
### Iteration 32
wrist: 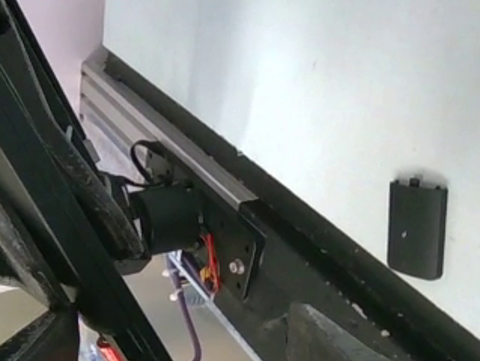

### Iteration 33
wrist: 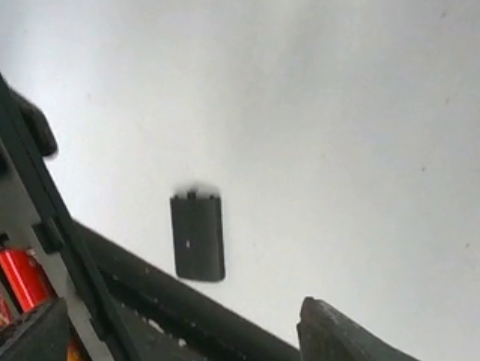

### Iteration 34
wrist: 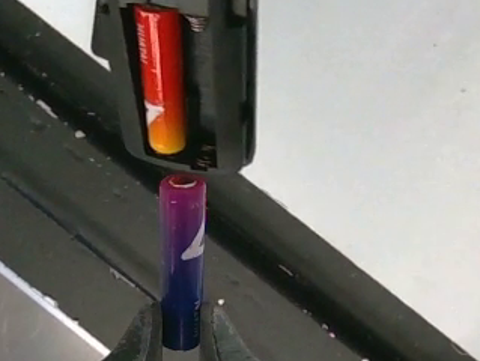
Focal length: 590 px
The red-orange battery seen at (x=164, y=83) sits 14.6 cm from the camera.
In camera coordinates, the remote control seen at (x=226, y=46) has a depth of 13.7 cm.
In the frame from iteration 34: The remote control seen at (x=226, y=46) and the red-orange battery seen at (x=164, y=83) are 1.9 cm apart.
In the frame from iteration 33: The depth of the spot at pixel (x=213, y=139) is 37.6 cm.
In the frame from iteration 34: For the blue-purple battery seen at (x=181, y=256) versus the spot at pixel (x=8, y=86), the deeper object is the spot at pixel (x=8, y=86).
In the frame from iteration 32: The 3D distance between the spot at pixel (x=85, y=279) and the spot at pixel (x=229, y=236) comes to 39.4 cm.
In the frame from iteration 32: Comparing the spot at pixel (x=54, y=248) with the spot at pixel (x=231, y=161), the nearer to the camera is the spot at pixel (x=54, y=248).
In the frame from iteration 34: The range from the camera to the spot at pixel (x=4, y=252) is 38.8 cm.
